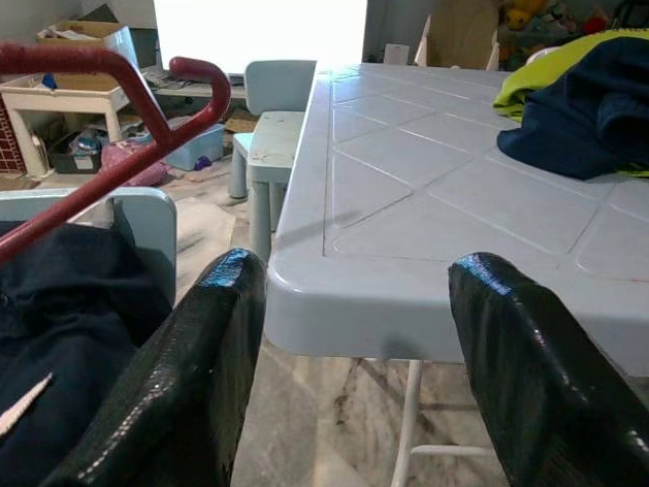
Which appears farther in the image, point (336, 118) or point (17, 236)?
point (336, 118)

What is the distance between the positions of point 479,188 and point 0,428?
376mm

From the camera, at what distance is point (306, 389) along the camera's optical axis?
41.32 inches

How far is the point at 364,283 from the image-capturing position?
19.0 centimetres

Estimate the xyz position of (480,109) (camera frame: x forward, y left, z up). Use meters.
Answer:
(0.510, -0.192, 0.165)

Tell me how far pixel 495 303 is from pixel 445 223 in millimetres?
181

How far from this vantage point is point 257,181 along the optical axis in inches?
42.21

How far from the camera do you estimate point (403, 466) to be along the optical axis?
0.761 meters

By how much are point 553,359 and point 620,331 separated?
16.5cm

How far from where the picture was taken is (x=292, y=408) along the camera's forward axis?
3.291 ft

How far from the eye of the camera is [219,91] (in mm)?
136

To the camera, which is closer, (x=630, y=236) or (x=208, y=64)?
(x=208, y=64)

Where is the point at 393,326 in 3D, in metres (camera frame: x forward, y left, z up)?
(0.188, -0.031, -0.038)

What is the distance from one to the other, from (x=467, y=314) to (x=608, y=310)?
0.458 feet

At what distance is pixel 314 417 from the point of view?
3.231 ft

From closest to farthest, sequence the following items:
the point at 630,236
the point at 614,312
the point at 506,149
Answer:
the point at 614,312
the point at 630,236
the point at 506,149

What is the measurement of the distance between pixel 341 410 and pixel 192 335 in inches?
40.12

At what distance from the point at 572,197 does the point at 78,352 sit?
0.400 meters

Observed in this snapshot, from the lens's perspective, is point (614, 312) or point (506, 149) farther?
point (506, 149)

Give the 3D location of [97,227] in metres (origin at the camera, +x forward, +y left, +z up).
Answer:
(0.443, 0.242, 0.017)

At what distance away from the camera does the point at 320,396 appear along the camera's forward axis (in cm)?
103.1

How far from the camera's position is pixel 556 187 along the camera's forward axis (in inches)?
12.47

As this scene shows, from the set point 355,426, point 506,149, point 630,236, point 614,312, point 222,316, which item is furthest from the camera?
point 355,426
